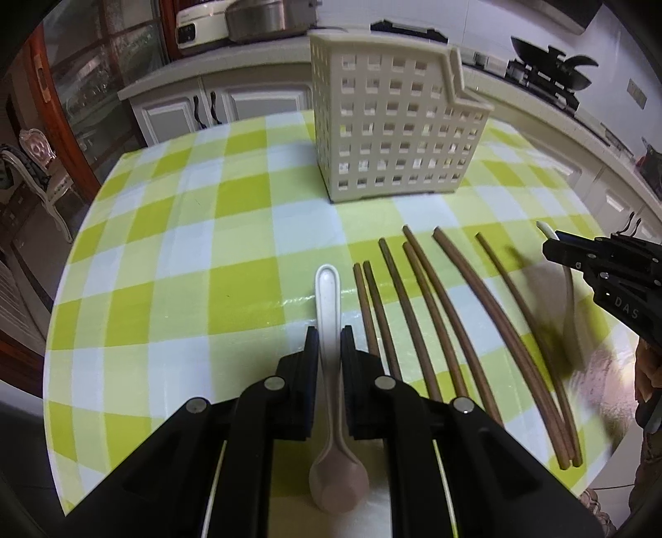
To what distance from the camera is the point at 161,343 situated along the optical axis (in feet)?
0.515

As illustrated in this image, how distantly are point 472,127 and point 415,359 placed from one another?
0.197m

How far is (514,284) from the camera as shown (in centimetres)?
18.3

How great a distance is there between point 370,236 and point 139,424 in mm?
240

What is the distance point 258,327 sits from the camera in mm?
168

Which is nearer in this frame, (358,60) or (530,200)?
(358,60)

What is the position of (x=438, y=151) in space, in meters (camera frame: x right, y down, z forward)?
(0.096, -0.107, 0.194)

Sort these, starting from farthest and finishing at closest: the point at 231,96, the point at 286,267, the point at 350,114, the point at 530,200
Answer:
the point at 231,96
the point at 530,200
the point at 286,267
the point at 350,114

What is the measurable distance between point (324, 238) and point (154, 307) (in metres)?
0.154

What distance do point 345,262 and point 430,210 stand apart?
10.5cm

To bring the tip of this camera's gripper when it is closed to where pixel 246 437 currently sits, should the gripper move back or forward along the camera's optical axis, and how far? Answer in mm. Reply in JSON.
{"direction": "back", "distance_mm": 79}

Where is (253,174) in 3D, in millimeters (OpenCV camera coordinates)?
(-85, -109, 258)

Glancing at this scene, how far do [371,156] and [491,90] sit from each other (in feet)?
1.426

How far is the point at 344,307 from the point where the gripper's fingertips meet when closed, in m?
0.048

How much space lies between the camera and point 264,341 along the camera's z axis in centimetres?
16.2

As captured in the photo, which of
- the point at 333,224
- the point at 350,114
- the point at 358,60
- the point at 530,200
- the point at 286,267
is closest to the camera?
the point at 358,60

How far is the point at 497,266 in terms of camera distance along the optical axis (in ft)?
0.638

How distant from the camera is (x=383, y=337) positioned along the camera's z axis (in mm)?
163

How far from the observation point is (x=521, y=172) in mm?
289

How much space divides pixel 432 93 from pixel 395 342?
0.183m

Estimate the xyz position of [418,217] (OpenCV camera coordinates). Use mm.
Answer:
(81, -50, 223)

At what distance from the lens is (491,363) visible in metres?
0.150

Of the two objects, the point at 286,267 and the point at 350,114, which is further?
the point at 286,267

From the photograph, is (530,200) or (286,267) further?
(530,200)

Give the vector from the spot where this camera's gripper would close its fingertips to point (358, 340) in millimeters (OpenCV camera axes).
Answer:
(19, 10, 33)

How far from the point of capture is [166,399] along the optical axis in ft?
0.445

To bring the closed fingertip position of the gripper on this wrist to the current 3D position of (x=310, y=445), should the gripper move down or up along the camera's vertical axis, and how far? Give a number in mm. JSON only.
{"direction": "down", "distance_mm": 68}
